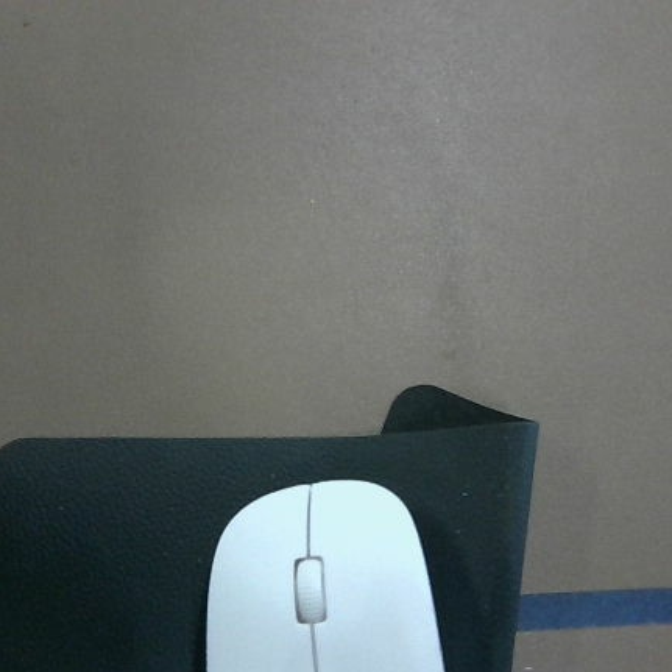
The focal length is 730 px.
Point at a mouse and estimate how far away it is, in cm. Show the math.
Position in the image: (325, 658)
Opposite edges: (208, 614), (435, 614)
Apparent span = 435 - 208 = 227 px
Actual span: about 5.5 cm
Depth = focal length * actual span / apparent span = 730 * 5.5 / 227 = 17.7 cm
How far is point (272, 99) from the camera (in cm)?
22.8
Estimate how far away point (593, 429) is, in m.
0.21
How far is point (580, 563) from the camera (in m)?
0.20
